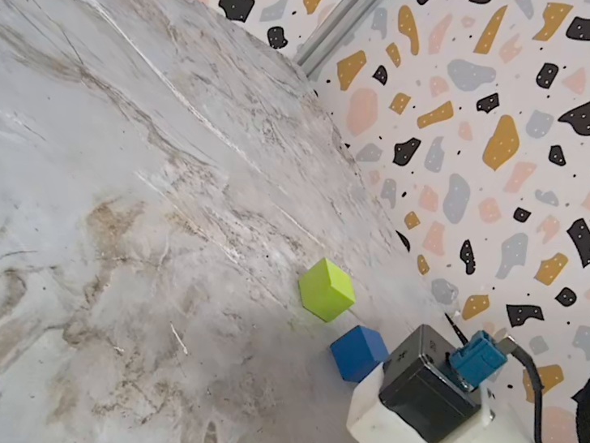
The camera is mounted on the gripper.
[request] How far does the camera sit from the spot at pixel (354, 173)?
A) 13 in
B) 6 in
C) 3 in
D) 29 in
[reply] D
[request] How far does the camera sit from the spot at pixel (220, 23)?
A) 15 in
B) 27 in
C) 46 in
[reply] B
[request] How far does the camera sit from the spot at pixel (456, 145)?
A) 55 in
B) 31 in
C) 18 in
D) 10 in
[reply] B
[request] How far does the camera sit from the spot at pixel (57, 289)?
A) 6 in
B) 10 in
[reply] B
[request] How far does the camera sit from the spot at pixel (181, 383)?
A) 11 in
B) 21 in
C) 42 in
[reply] A
